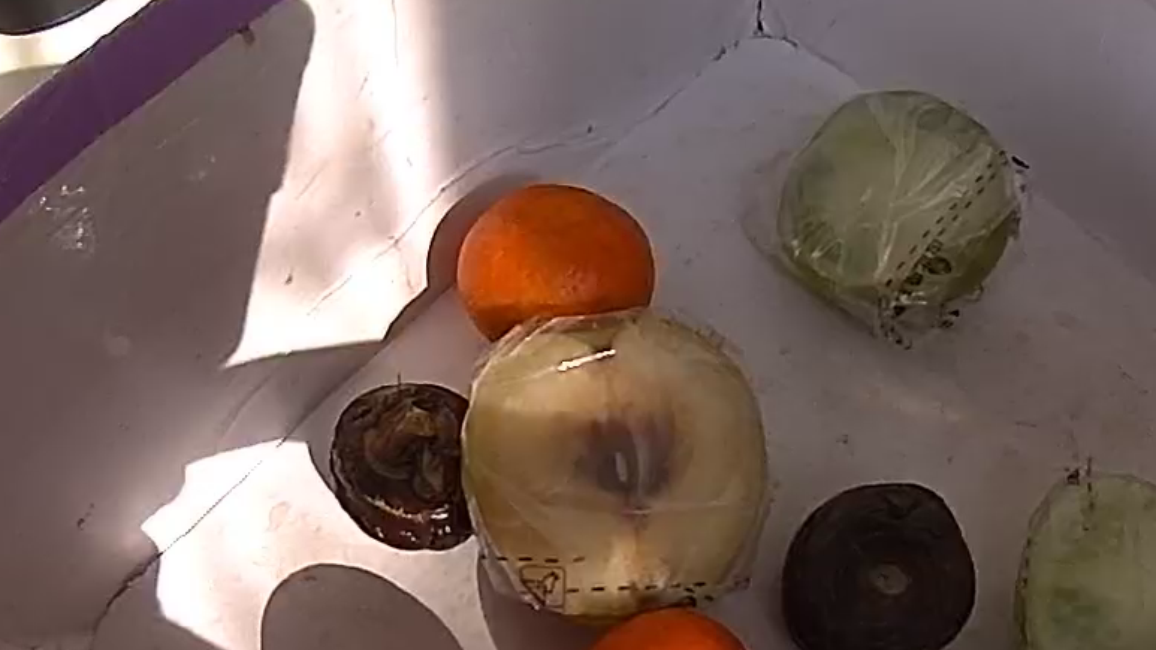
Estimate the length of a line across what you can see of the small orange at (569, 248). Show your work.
Actual size ≈ 4.5 cm
Edges: (456, 274), (641, 233)
Size in the image = √((641 - 456)² + (274 - 233)²) = 189 px
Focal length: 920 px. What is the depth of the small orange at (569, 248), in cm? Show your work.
Distance = focal length × actual size / size in the image = 920 × 4.5 / 189 = 21.9 cm
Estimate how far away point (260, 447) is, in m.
0.222
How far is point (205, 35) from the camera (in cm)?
13.8
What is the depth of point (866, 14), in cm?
25.3
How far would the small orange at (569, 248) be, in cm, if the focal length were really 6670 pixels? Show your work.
Distance = focal length × actual size / size in the image = 6670 × 4.5 / 189 = 158.8 cm
